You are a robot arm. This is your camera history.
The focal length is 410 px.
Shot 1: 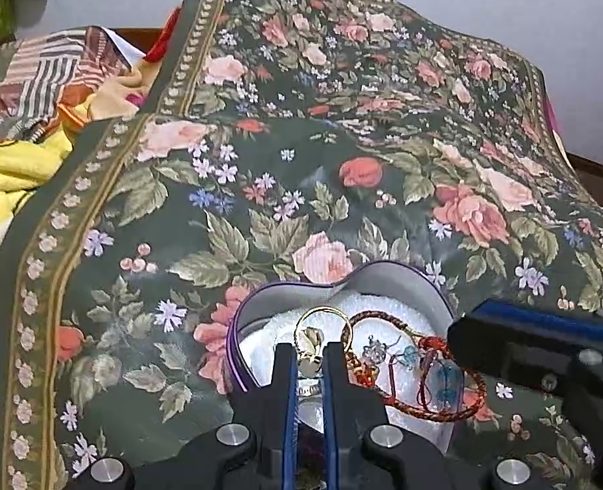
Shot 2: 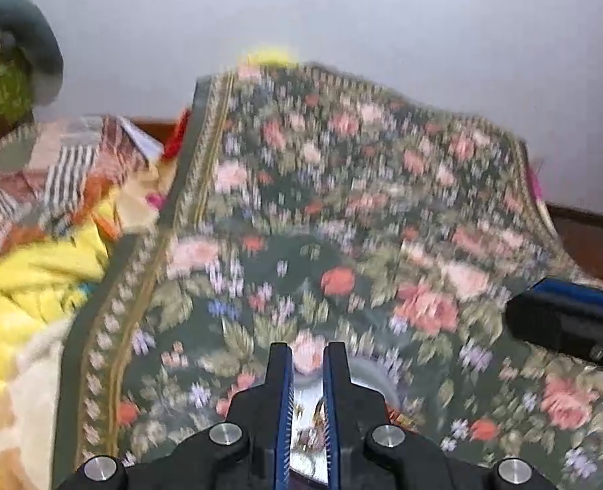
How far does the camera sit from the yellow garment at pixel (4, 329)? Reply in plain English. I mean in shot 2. Seen from the camera, the yellow garment at pixel (4, 329) lies at a depth of 0.306 m.
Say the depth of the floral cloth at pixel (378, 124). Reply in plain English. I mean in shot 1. The floral cloth at pixel (378, 124) appears at a camera distance of 0.349 m.
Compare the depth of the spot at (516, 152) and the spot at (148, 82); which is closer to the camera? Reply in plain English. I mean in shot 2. Comparing the spot at (516, 152) and the spot at (148, 82), the smaller distance from the camera belongs to the spot at (516, 152).
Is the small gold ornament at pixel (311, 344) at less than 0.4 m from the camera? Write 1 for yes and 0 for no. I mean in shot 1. 1
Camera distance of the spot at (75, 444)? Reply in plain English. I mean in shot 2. The range from the camera to the spot at (75, 444) is 0.225 m.
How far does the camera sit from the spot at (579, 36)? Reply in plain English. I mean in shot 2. Along the camera's viewing axis, the spot at (579, 36) is 1.280 m out.
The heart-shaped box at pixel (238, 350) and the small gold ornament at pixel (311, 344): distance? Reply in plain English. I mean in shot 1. As the crow flies, the heart-shaped box at pixel (238, 350) to the small gold ornament at pixel (311, 344) is 0.031 m.
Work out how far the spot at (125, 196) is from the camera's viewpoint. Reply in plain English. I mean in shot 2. The range from the camera to the spot at (125, 196) is 0.551 m.
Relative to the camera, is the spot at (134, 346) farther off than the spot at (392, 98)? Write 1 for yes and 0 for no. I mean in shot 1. 0
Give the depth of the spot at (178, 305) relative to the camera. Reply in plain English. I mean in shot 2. The distance between the lens and the spot at (178, 305) is 0.300 m.
